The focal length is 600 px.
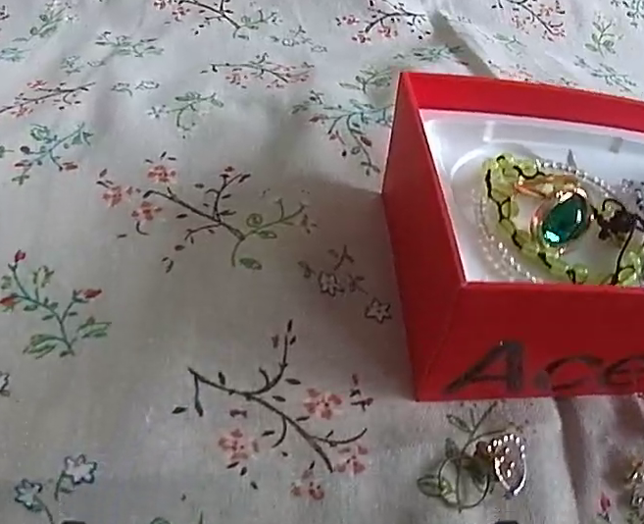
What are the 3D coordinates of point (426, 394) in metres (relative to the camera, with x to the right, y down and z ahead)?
(0.031, 0.039, 0.175)

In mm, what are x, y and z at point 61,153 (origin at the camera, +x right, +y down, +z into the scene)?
(-106, -48, 231)

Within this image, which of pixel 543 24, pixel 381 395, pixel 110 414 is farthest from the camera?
pixel 543 24

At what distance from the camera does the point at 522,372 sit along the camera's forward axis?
16.8 cm

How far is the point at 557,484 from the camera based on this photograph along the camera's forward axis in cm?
16.2

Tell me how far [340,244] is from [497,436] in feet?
0.272

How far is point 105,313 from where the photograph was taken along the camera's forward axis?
18.0 cm

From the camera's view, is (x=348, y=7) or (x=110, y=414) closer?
(x=110, y=414)

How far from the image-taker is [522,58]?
339mm

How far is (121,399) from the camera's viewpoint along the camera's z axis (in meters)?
0.158

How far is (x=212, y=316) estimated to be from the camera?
18.2cm

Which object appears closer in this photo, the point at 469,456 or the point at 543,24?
the point at 469,456

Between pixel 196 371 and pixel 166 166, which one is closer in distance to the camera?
pixel 196 371

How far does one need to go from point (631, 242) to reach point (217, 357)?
0.432 feet

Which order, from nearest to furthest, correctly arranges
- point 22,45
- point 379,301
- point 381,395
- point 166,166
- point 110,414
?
1. point 110,414
2. point 381,395
3. point 379,301
4. point 166,166
5. point 22,45

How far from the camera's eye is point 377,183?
0.769ft

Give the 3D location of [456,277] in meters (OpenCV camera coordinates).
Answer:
(0.031, 0.003, 0.138)

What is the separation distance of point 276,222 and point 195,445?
0.086 metres

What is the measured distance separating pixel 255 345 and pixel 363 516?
5.9 cm

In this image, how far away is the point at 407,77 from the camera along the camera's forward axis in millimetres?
191

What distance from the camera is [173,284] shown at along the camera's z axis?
0.622ft

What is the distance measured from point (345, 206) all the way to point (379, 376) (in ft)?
0.225

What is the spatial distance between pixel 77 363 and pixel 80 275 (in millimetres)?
37
